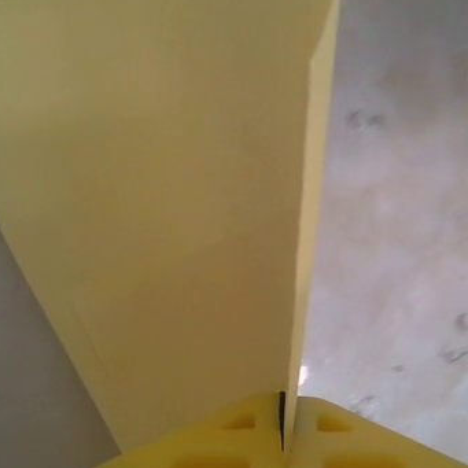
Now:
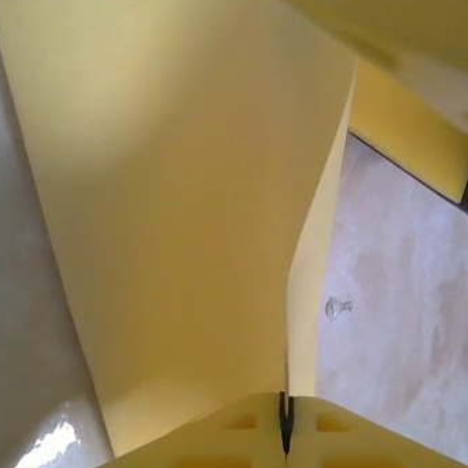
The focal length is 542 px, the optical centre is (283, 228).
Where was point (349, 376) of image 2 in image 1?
[393, 199]
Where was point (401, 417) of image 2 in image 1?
out of view
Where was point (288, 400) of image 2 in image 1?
on the gripper
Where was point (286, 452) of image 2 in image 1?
on the gripper
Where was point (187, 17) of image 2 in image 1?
out of view
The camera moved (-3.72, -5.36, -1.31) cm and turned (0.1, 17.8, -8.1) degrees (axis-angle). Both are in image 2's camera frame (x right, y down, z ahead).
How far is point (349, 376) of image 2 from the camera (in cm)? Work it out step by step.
Same point in image 1: (393, 199)
Lens distortion: small
Corrected for the turn = (393, 199) rotated by (-0.1, -17.8, 8.1) degrees = (226, 204)
Disparity in y = 204 - 376 = -172 px
Pixels from centre = 204 - 228 = -24 px
Depth = (focal length · move down - pixels from centre · move ahead) / disparity = (542 · (-5.36) - (-24) · (-1.31)) / (-172) = (-2905.12 - 31.44) / (-172) = -2936.56 / (-172) = 17.1 cm
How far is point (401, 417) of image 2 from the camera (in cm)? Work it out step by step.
Same point in image 1: out of view, so can't triangulate
Estimated depth ≈ 19.8 cm
